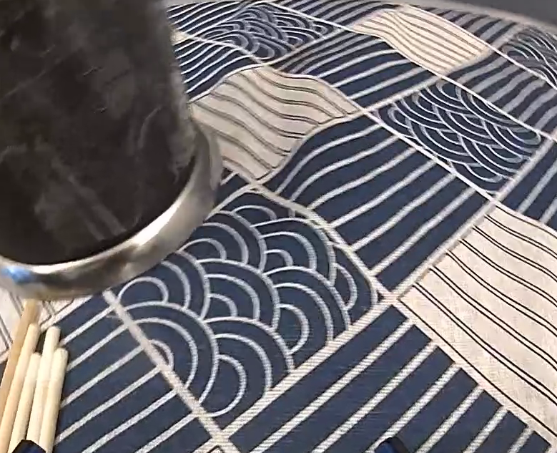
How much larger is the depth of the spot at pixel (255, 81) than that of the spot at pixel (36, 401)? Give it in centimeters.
11.8

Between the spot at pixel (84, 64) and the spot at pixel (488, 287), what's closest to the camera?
spot at pixel (84, 64)

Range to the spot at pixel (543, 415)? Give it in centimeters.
11.6

